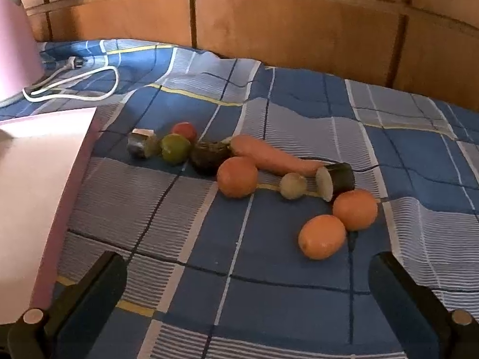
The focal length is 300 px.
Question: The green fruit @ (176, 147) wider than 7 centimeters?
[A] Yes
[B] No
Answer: B

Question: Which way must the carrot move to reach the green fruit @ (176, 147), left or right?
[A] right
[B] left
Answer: B

